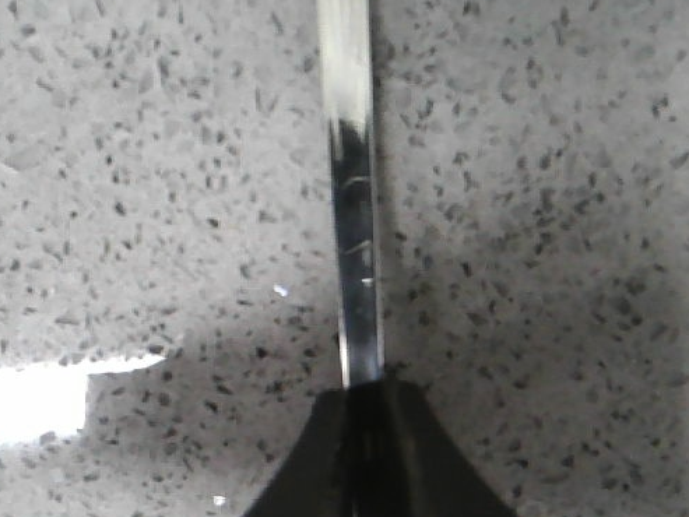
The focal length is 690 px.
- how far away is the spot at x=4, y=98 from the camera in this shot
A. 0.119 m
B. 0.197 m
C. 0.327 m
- A. 0.119 m
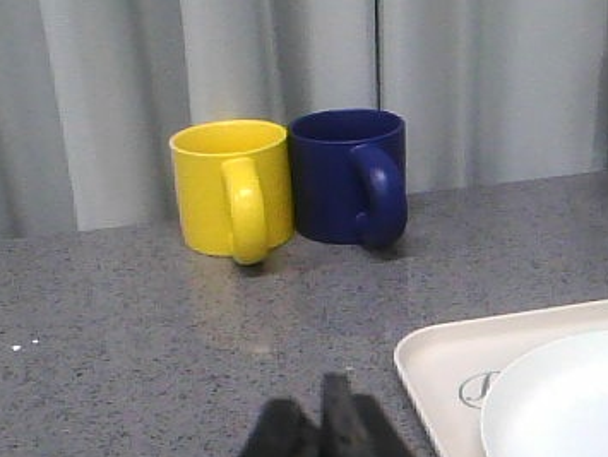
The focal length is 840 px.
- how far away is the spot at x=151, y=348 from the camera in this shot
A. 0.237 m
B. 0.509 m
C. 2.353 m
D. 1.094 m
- B. 0.509 m
